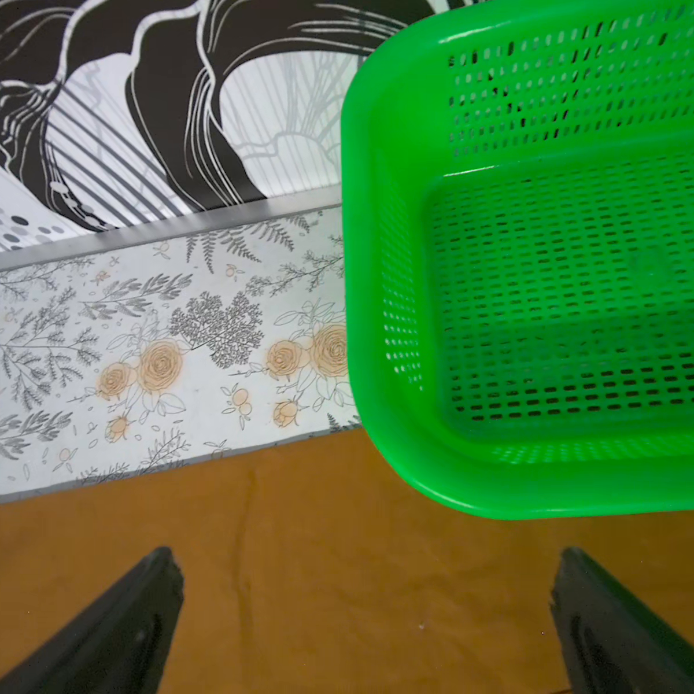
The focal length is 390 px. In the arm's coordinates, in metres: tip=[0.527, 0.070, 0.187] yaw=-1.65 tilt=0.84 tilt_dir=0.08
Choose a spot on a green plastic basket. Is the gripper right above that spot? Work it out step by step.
Green plastic basket: pixel (635, 184)
Spot straight below the gripper: (413, 532)
Gap right in the picture ≈ 0.169 m
Gap up in the picture ≈ 0.218 m
Picture right, in the arm's axes = (cos(yaw), sin(yaw)) = (cos(-1.65), sin(-1.65)) = (-0.079, -0.997)
Picture up, in the arm's axes = (-sin(yaw), cos(yaw)) = (0.997, -0.079)
Move = gap right * picture right + gap up * picture up = 0.169 * (-0.079, -0.997) + 0.218 * (0.997, -0.079) = (0.204, -0.186) m
New position = tip + move = (0.527, 0.070) + (0.204, -0.186) = (0.731, -0.116) m
Length of the move = sqrt(0.204^2 + (-0.186)^2) = 0.276 m
Lined up (within 0.02 m)? 0.276 >= 0.02, so no
